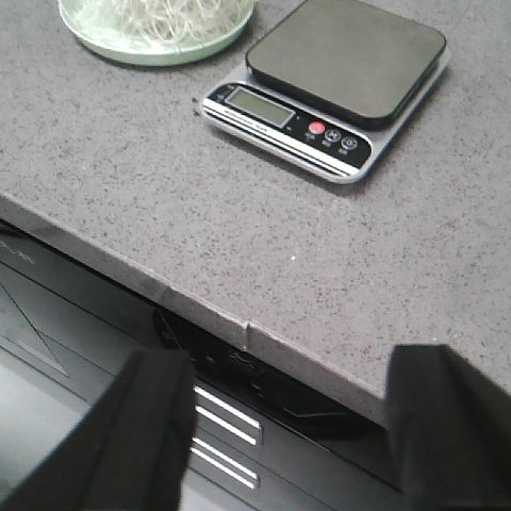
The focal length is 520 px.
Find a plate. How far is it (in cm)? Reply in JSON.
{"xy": [113, 48], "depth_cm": 45.9}
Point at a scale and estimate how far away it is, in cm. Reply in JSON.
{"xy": [320, 95], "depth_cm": 41.1}
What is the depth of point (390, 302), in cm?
34.5
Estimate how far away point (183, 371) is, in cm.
11.2
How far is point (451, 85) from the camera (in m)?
0.482
